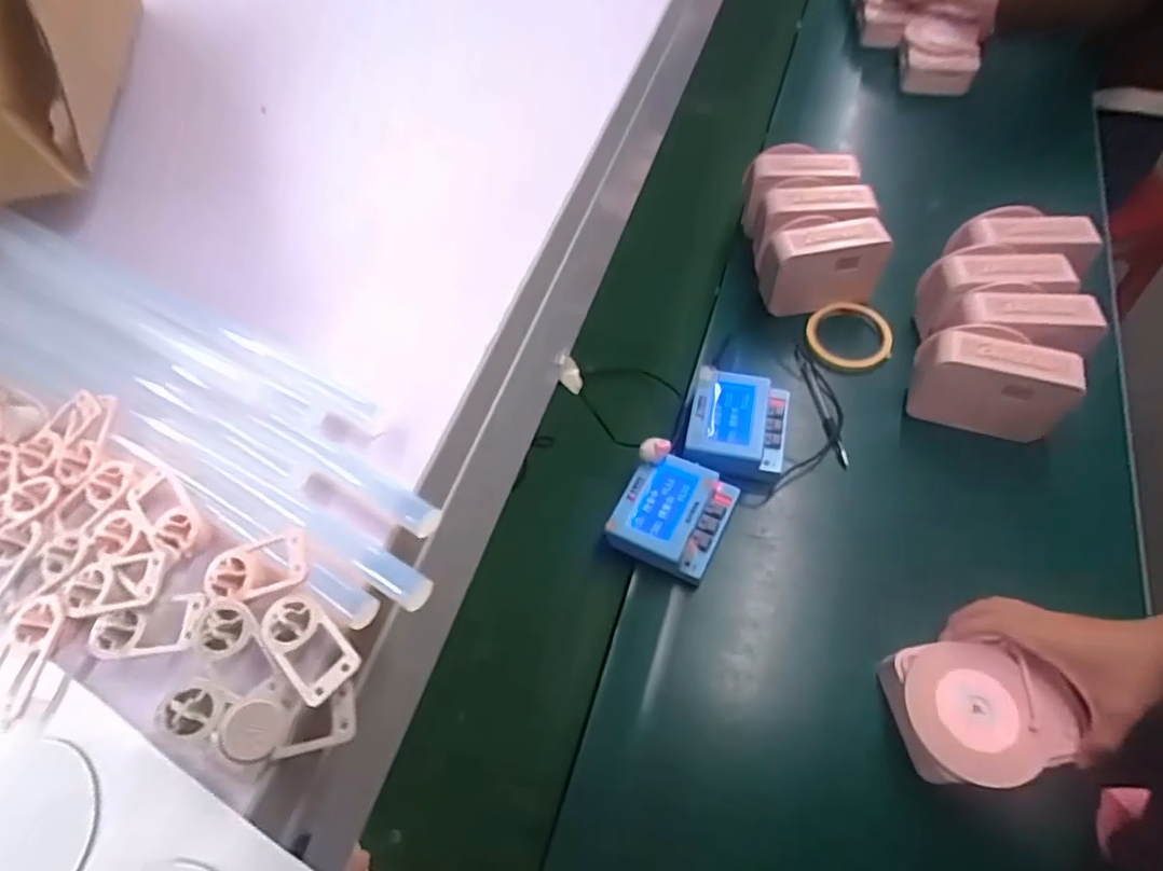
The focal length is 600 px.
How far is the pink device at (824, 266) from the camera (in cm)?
69.6
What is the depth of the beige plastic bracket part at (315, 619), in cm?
12.1
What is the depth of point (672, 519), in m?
0.568
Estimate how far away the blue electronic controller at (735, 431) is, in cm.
63.2
